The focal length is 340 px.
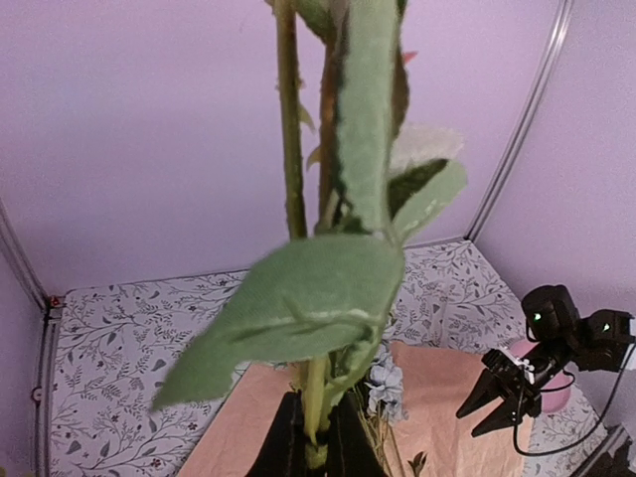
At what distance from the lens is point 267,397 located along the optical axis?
1.753ft

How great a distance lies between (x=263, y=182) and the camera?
2.066 ft

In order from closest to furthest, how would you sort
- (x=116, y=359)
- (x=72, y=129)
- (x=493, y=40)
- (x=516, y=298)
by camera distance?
(x=72, y=129)
(x=116, y=359)
(x=493, y=40)
(x=516, y=298)

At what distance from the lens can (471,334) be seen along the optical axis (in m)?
0.70

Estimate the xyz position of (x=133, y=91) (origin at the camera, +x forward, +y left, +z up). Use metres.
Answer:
(0.432, 0.275, 0.215)

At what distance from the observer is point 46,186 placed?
0.46 m

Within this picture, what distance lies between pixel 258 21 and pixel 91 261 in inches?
21.73

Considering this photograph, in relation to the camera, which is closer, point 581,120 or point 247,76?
point 247,76

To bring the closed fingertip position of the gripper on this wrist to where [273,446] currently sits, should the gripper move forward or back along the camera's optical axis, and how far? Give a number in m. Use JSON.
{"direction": "back", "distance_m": 0.029}

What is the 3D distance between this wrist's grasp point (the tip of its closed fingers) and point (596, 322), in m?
0.46

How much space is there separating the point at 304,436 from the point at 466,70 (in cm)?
74.0

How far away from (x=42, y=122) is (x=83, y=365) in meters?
0.43

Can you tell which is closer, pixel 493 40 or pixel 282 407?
pixel 282 407

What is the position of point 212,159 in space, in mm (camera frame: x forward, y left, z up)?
(560, 179, 129)

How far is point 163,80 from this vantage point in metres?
0.44

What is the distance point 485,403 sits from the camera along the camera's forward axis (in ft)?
1.34

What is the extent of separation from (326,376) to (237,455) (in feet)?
1.63

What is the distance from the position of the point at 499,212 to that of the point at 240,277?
750mm

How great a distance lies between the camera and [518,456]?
39.6 centimetres

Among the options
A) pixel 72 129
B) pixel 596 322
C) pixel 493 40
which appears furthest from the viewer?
pixel 493 40

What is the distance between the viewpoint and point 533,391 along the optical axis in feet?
1.13

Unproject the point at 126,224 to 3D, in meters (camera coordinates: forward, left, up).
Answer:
(0.574, 0.356, 0.019)

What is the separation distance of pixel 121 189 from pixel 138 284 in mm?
239

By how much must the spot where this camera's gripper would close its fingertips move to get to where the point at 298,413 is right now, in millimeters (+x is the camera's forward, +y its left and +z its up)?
(-14, 5, 5)

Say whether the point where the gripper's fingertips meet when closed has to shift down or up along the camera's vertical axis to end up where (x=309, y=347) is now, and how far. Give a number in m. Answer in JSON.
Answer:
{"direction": "up", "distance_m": 0.029}

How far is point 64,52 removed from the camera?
345 mm

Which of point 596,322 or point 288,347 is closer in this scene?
point 288,347
